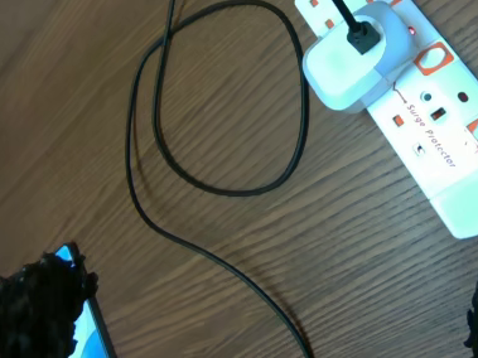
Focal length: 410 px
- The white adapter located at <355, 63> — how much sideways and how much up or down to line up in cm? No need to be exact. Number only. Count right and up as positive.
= 4, 1
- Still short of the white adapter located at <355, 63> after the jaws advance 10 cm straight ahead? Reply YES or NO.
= YES.
